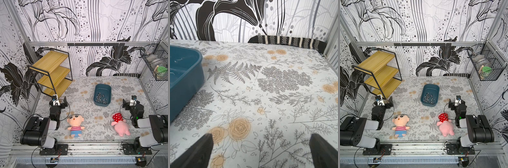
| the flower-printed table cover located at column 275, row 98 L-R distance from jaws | 30 millimetres to the right |
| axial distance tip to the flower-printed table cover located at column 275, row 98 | 142 millimetres |
